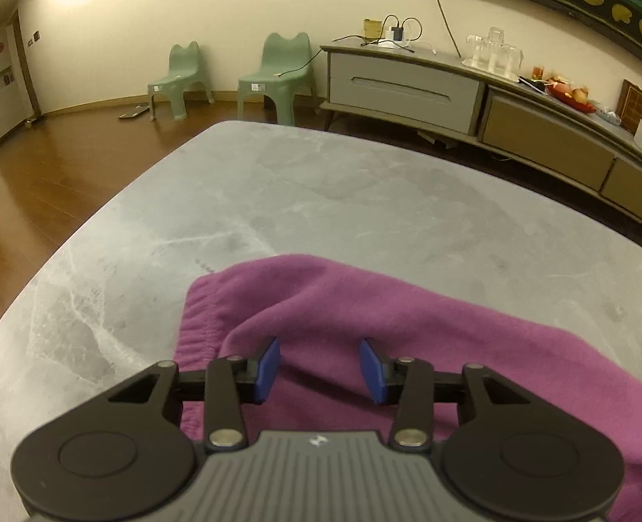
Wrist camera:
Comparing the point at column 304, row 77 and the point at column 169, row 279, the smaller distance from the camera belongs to the point at column 169, row 279.
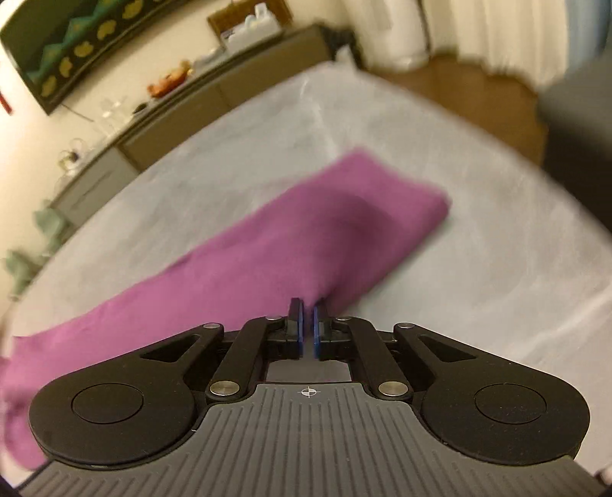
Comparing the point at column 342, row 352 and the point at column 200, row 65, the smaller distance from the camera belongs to the point at column 342, row 352.
